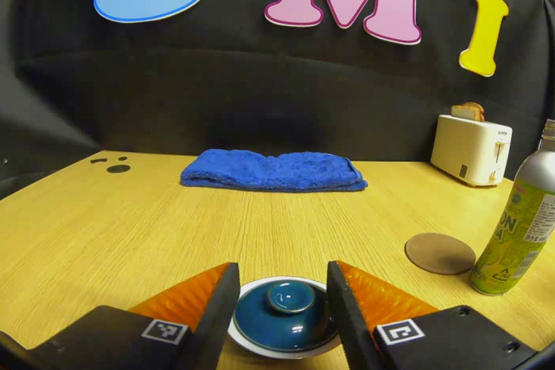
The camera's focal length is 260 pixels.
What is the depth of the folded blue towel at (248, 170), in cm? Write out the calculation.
True span ≈ 33.5 cm
Edges: (185, 168), (361, 174)
Apparent span = √((361 - 185)² + (174 - 168)²) = 176 px
Distance from the camera = focal length × true span / apparent span = 260 × 33.5 / 176 = 49.5 cm
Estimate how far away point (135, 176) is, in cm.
45.3
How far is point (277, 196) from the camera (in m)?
0.415
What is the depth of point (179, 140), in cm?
59.0
